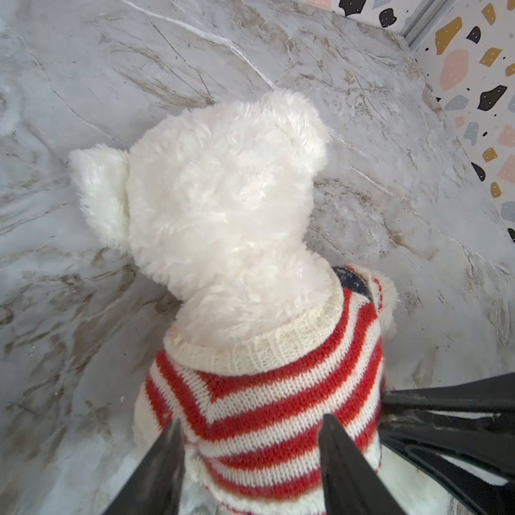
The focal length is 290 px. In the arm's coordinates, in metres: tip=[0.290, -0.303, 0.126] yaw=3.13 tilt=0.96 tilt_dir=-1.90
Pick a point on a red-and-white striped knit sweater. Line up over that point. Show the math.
Red-and-white striped knit sweater: pixel (252, 419)
Going straight down, the gripper lands at: (210, 431)
Offset right in the image: about 0.015 m
Offset up in the image: about 0.004 m
Image right, in the arm's axes = (cos(yaw), sin(yaw)) = (cos(3.13), sin(3.13)) = (-1.000, 0.012)
Image up, in the arm's axes = (-sin(yaw), cos(yaw)) = (-0.012, -1.000)
Move = offset right * image right + offset up * image up = 0.015 * (-1.000, 0.012) + 0.004 * (-0.012, -1.000) = (-0.015, -0.004) m
New position = tip + move = (0.290, -0.303) + (-0.015, -0.004) = (0.275, -0.307) m
Length of the move = sqrt((-0.015)^2 + (-0.004)^2) = 0.016 m
Lined up before moving (within 0.02 m)? 0.016 < 0.02, so yes
